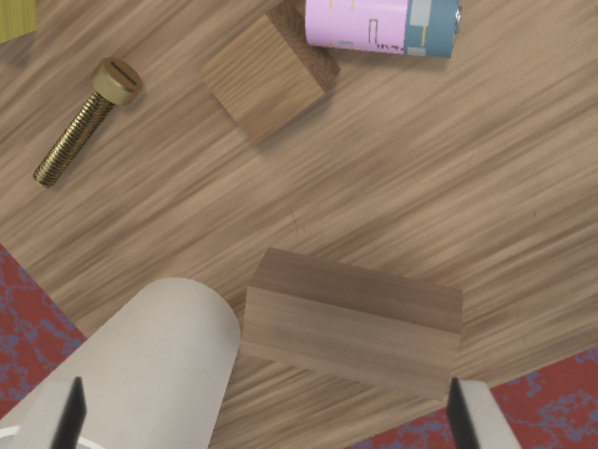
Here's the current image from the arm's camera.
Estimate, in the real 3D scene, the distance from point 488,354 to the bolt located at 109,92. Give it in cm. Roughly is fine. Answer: 19 centimetres
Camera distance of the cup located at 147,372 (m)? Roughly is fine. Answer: 0.26 metres
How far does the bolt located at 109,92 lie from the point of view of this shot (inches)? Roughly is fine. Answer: 11 inches
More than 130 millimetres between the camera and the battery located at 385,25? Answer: yep
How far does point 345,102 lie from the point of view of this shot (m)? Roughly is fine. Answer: 0.27 metres
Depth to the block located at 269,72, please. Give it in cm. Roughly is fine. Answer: 24 centimetres
